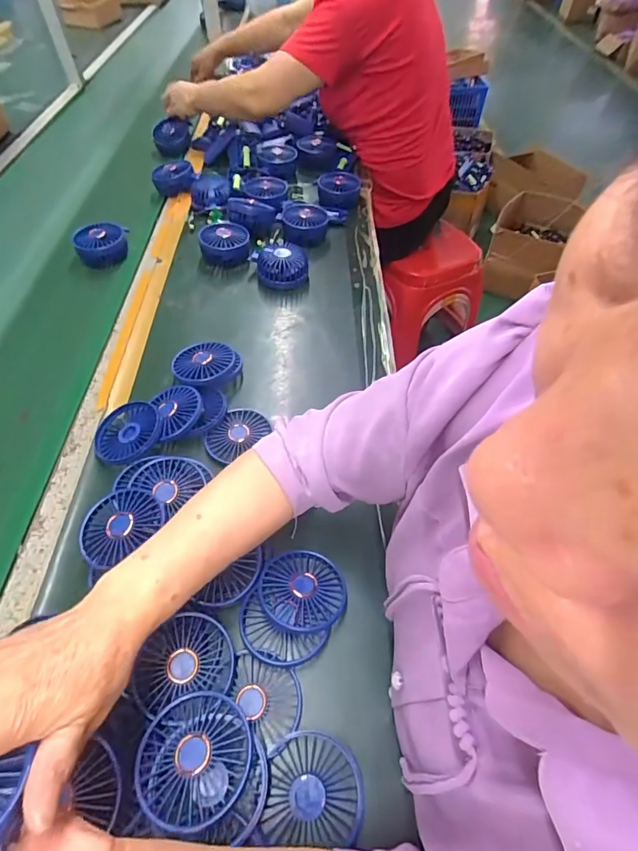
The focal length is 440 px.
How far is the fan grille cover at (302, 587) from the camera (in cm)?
45.5
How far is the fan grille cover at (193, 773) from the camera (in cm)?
35.0
